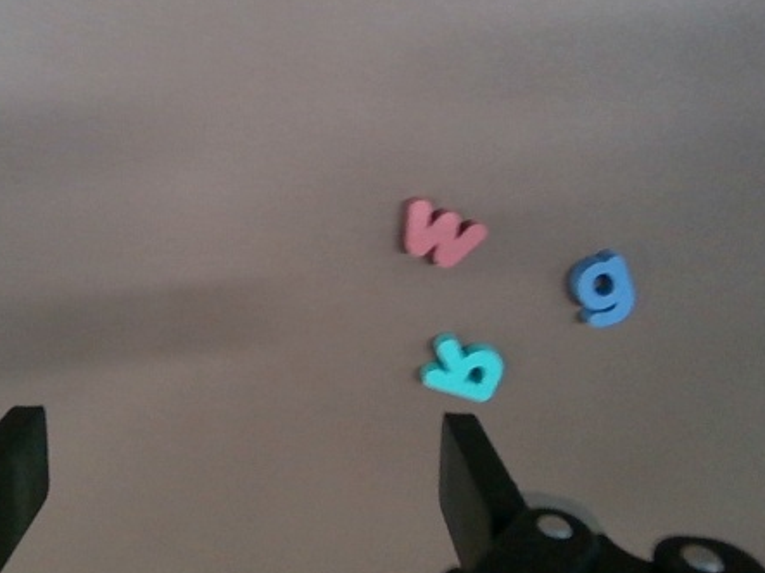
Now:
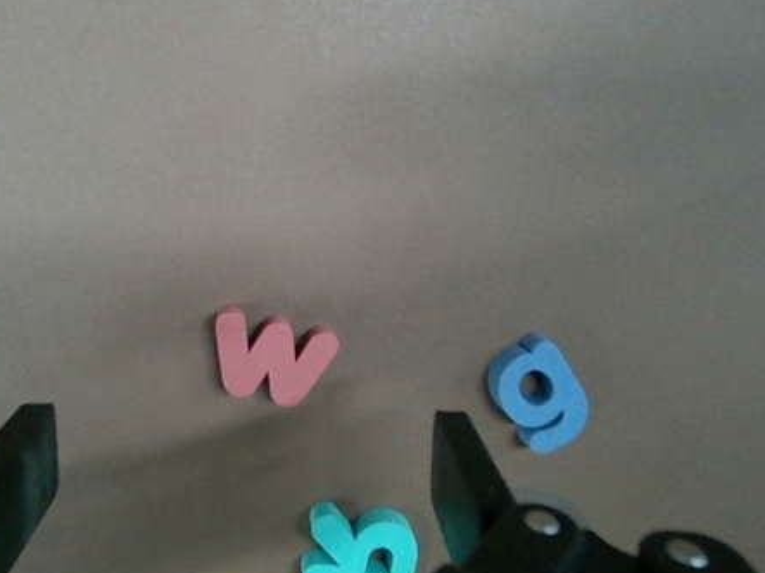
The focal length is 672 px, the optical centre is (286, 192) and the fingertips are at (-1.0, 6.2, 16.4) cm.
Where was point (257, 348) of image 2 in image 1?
[433, 227]
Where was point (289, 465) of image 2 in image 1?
[431, 305]
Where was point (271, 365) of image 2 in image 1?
[440, 239]
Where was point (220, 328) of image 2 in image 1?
[412, 210]
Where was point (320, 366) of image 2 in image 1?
[470, 245]
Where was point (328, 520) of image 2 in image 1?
[448, 344]
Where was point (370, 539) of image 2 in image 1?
[473, 360]
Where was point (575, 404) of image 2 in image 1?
[627, 298]
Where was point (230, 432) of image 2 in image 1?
[399, 277]
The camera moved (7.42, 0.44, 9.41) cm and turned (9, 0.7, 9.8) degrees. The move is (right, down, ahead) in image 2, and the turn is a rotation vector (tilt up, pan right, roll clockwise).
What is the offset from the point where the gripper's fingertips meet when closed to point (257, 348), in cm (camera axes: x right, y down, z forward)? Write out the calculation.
Same point in image 1: (433, 227)
Lens distortion: small
Without the rotation = (433, 227) rotated by (-9, -0.7, -9.8) degrees = (440, 308)
Parallax in x = 440 - 257 = 183 px
Pixels from centre = 440 - 286 = 154 px
Depth = (focal length * move right - pixels from centre * move ahead) / parallax = (672 * 7.42 - 154 * 9.41) / 183 = (4986.24 - 1449.14) / 183 = 3537.1 / 183 = 19.3 cm
Right of the camera = (x - centre x) * depth / focal length = (257 - 286) * 19.3 / 672 = -0.8 cm
Down from the camera = (y - centre y) * depth / focal length = (348 - 192) * 19.3 / 672 = 4.5 cm
Offset = (right, down, depth) - fingertips = (-0.8, 4.5, 19.3) - (-1.0, 6.2, 16.4) = (0.2, -1.7, 2.9) cm
Between the fingers? no
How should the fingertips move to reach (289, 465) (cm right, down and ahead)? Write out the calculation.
Same point in image 1: (431, 305)
Lens distortion: small
Without the rotation = (431, 305) rotated by (-9, -0.7, -9.8) degrees = (455, 389)
Parallax in x = 455 - 289 = 166 px
Pixels from centre = 455 - 286 = 169 px
Depth = (focal length * move right - pixels from centre * move ahead) / parallax = (672 * 7.42 - 169 * 9.41) / 166 = (4986.24 - 1590.29) / 166 = 3395.95 / 166 = 20.5 cm
Right of the camera = (x - centre x) * depth / focal length = (289 - 286) * 20.5 / 672 = 0.1 cm
Down from the camera = (y - centre y) * depth / focal length = (465 - 192) * 20.5 / 672 = 8.3 cm
Offset = (right, down, depth) - fingertips = (0.1, 8.3, 20.5) - (-1.0, 6.2, 16.4) = (1.1, 2.1, 4.1) cm
Between the fingers? no
